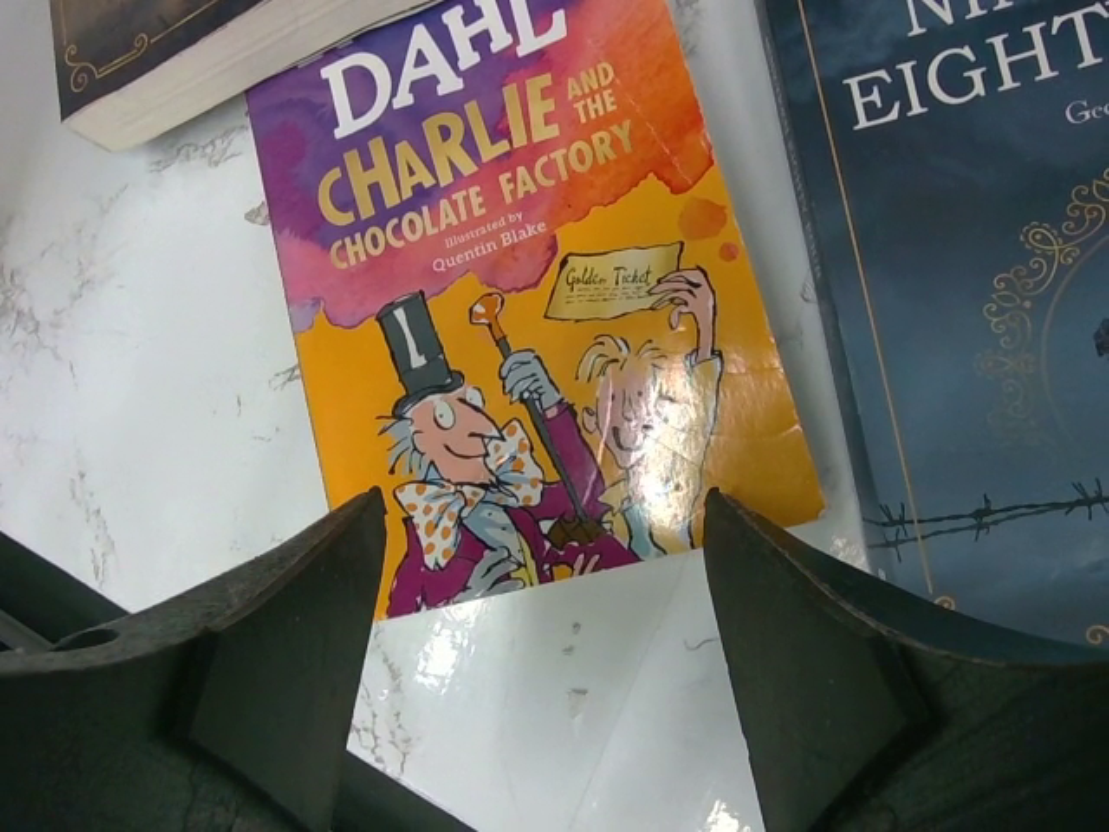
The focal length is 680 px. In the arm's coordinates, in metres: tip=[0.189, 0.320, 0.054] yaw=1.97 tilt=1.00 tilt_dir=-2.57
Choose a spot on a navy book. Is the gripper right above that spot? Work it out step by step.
Navy book: at (945, 120)
Spot straight below the gripper: (569, 509)
Offset right in the image ~ 0.092 m
Offset up in the image ~ 0.090 m
Image right, in the arm's axes = (cos(yaw), sin(yaw)) = (cos(1.97), sin(1.97)) = (-0.389, 0.921)
Image up, in the arm's axes = (-sin(yaw), cos(yaw)) = (-0.921, -0.389)
Move = offset right * image right + offset up * image up = 0.092 * (-0.389, 0.921) + 0.090 * (-0.921, -0.389) = (-0.119, 0.050) m
Target = tip + move = (0.189, 0.320) + (-0.119, 0.050) = (0.070, 0.370) m
Distance to move = sqrt((-0.119)**2 + 0.050**2) = 0.129 m
Lined up (within 0.02 m)? 0.129 >= 0.02, so no
